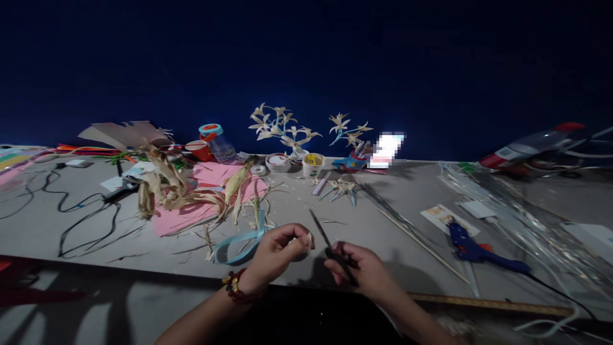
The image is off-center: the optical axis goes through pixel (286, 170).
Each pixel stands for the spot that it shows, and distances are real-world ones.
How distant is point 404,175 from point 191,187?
2.390ft

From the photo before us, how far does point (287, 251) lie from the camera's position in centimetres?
21.1

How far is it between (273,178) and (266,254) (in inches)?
13.11

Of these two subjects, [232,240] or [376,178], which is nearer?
[232,240]

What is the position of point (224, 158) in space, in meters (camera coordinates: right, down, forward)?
(-0.225, -0.060, 0.547)

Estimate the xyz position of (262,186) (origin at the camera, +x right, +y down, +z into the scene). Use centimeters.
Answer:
(-7.7, 7.0, 49.1)

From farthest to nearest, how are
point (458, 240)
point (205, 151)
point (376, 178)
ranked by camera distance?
point (205, 151)
point (376, 178)
point (458, 240)

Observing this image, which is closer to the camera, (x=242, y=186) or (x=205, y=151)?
(x=242, y=186)

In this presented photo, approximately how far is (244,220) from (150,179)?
0.367 metres

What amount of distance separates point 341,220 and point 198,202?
409 millimetres

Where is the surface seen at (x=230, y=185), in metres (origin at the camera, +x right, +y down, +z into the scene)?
(-0.175, 0.059, 0.470)

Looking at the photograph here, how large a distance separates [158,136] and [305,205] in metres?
0.597

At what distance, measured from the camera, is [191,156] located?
2.010ft

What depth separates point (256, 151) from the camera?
2.013 ft

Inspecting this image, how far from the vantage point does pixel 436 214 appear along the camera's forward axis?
41.1 centimetres

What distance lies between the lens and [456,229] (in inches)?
14.41

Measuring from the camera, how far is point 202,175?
52.6 cm

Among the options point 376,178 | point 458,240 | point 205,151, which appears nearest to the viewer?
point 458,240

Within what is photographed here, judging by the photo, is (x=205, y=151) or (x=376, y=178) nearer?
(x=376, y=178)

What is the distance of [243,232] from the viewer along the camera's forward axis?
385mm

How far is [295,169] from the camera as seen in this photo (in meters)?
0.551

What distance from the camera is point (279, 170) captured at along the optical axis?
1.737 feet

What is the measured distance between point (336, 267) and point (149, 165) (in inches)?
29.19
